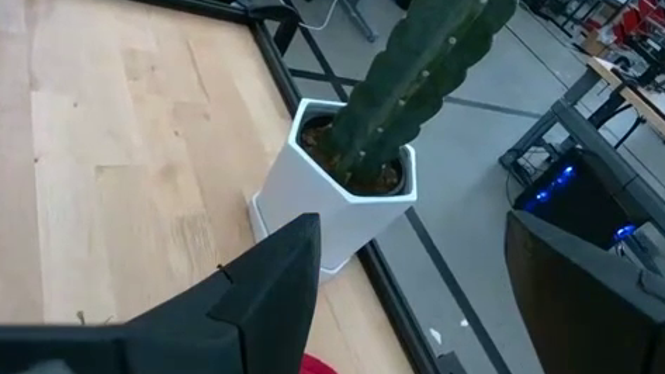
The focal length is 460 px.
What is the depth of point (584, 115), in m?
2.677
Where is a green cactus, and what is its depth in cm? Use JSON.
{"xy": [464, 4], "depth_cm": 32.4}
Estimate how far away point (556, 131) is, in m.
2.979
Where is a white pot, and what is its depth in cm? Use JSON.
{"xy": [301, 190], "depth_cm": 39.8}
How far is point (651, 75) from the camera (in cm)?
253.4
